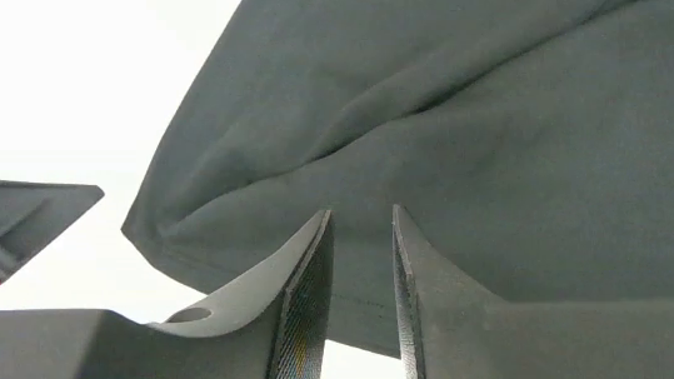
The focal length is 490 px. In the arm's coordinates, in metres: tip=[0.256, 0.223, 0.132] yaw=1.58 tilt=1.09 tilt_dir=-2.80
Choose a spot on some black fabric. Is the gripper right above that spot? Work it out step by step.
Black fabric: pixel (517, 44)
Where the gripper would land: (491, 215)
Error right in the image ≈ 0.019 m
Error up in the image ≈ 0.083 m
Image right, in the arm's axes = (cos(yaw), sin(yaw)) = (cos(1.58), sin(1.58)) = (-0.009, 1.000)
Image up, in the arm's axes = (-sin(yaw), cos(yaw)) = (-1.000, -0.009)
Move = error right × image right + error up × image up = 0.019 × (-0.009, 1.000) + 0.083 × (-1.000, -0.009) = (-0.083, 0.018) m
Target = tip + move = (0.256, 0.223) + (-0.083, 0.018) = (0.173, 0.241) m
Length of the move = √((-0.083)² + 0.018²) = 0.085 m
Lined up (within 0.02 m)? 0.085 ≥ 0.02, so no
